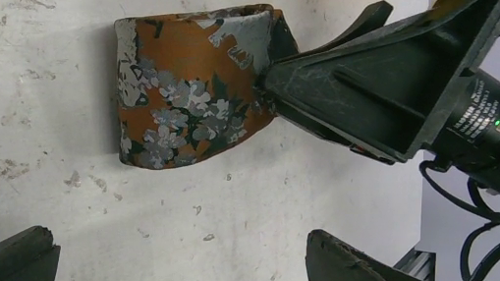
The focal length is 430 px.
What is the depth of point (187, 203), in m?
0.272
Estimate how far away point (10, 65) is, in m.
0.182
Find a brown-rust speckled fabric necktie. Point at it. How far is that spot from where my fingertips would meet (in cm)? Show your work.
Where the fingertips would meet: at (178, 236), depth ≈ 14.9 cm
Brown-rust speckled fabric necktie: at (194, 57), depth ≈ 17.8 cm
Ahead = object depth − fingertip depth = 17.8 − 14.9 = 2.9 cm
Right of the fingertips ≈ 0.5 cm
Down from the fingertips ≈ -7.1 cm
Distance = √(ahead² + right² + down²) = √(2.9² + 0.5² + (-7.1)²) = 7.7 cm
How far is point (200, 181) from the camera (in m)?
0.280
